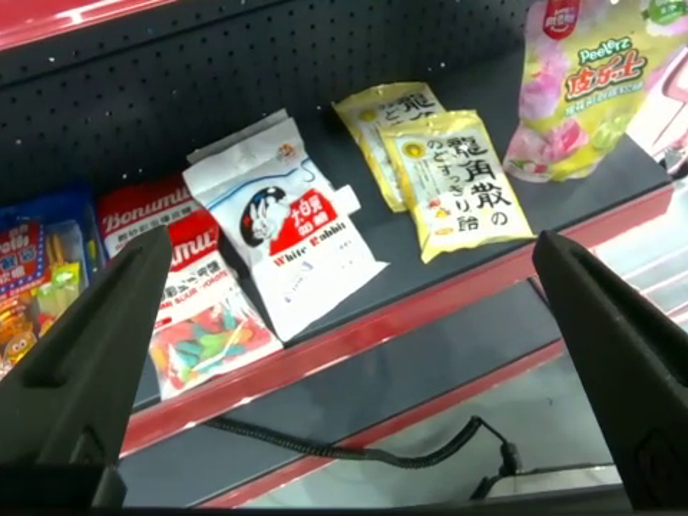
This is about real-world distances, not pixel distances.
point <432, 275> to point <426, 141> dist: 17.3cm
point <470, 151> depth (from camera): 57.8cm
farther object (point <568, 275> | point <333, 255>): point <333, 255>
